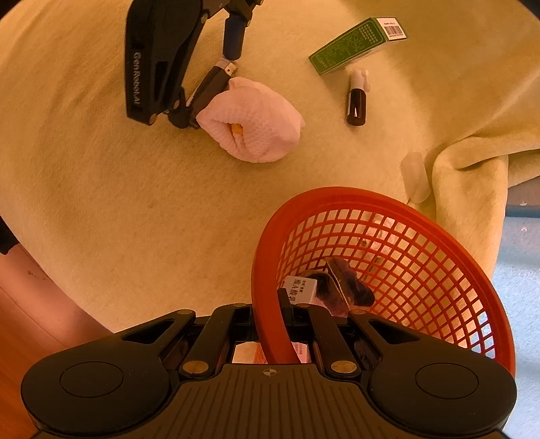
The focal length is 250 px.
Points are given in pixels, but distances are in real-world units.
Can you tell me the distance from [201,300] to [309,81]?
0.870ft

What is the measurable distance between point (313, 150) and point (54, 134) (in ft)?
0.834

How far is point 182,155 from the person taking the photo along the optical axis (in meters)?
0.191

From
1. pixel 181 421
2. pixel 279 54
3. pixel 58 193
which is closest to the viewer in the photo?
pixel 181 421

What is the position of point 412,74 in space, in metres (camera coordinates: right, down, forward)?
(0.326, -0.286, 0.281)

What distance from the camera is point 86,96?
157 millimetres

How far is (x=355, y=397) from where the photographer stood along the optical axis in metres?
0.040

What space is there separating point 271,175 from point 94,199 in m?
0.159

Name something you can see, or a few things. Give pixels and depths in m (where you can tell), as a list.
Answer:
- small white box (300, 288)
- dark scrunchie (347, 287)
- red mesh basket (266, 270)
- lighter (212, 80): 0.181 m
- sock (253, 118)

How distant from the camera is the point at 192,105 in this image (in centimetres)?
17.9

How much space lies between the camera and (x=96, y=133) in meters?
0.163

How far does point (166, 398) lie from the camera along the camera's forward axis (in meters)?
0.043

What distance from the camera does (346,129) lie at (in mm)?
259

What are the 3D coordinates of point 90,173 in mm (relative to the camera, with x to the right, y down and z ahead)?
(-116, -45, 164)

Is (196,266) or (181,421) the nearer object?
(181,421)

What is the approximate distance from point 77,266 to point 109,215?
5.1 cm

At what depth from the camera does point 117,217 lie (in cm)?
17.4

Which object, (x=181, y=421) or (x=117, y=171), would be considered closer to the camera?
(x=181, y=421)
